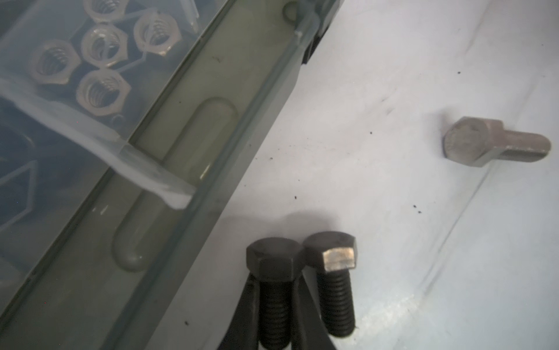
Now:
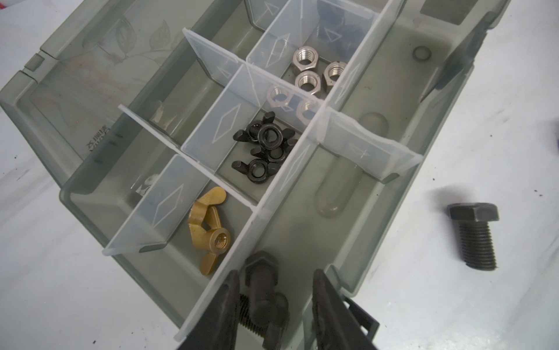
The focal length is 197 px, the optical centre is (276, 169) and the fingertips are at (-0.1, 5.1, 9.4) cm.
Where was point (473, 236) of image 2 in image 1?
[328, 293]
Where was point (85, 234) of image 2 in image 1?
out of view
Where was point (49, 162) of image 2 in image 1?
out of view
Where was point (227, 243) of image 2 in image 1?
out of view
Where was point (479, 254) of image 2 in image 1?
[336, 316]
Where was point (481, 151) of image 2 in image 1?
[357, 154]
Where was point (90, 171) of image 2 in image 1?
out of view
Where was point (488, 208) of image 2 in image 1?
[340, 252]
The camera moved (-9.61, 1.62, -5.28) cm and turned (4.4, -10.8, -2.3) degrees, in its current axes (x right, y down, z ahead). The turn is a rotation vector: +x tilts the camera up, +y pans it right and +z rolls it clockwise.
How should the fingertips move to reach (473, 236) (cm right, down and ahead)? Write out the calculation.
In image 1: (328, 293)
Lens distortion: small
Corrected for the turn = (328, 293) rotated by (-4.4, 10.8, 2.3) degrees = (369, 329)
Parallax in x = 369 - 473 = -104 px
Pixels from centre = 369 - 276 = 93 px
Depth = (focal length · move right - pixels from centre · move ahead) / parallax = (197 · (-9.61) - 93 · (-5.28)) / (-104) = (-1893.17 - (-491.04)) / (-104) = -1402.13 / (-104) = 13.5 cm
Right of the camera ≈ 13.6 cm
Down from the camera ≈ 4.3 cm
From the fingertips = (right, down, depth) - fingertips = (13.6, 4.3, 13.5) - (-0.1, 5.1, 9.4) = (13.7, -0.8, 4.1) cm
Is that point where the fingertips would close? no
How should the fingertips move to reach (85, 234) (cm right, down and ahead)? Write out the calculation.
In image 1: out of view, so can't triangulate
Depth by eye ≈ 18.5 cm
Right of the camera ≈ -18.1 cm
Down from the camera ≈ 5.7 cm
From the fingertips = (right, down, depth) - fingertips = (-18.1, 5.7, 18.5) - (-0.1, 5.1, 9.4) = (-18.0, 0.6, 9.1) cm
Is that point where the fingertips would close? no
